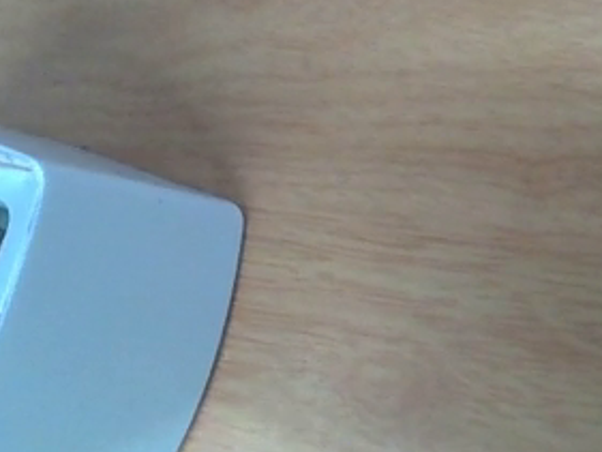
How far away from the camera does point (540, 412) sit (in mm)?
177

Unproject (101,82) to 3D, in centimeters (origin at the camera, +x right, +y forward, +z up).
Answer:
(-5.8, 24.5, 4.2)

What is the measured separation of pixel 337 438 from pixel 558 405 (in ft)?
0.164

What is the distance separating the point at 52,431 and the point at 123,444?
22 mm

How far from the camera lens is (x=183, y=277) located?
0.196 meters

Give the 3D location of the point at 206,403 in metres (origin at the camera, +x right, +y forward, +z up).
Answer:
(-0.023, 0.210, -0.044)

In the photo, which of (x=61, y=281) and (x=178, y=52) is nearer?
(x=61, y=281)

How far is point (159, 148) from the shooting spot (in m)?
0.231

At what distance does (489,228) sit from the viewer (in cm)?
18.9

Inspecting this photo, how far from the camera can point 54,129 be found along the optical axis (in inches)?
9.78

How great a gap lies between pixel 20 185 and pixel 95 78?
91mm

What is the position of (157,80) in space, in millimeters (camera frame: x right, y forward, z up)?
(-40, 236, 41)

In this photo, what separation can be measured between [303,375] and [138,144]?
8.1cm

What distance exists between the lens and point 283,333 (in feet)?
0.674

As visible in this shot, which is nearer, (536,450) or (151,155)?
(536,450)

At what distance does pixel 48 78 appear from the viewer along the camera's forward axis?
254mm

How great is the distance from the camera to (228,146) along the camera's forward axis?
0.730 feet

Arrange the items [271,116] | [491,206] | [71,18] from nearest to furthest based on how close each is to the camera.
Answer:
[491,206], [271,116], [71,18]

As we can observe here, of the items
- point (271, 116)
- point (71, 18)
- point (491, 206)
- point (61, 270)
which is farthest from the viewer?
point (71, 18)

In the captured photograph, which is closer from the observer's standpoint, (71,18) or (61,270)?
(61,270)

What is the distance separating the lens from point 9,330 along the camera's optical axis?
0.161m

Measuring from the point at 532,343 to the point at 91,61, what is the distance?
15.0cm

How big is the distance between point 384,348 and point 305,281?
26 millimetres
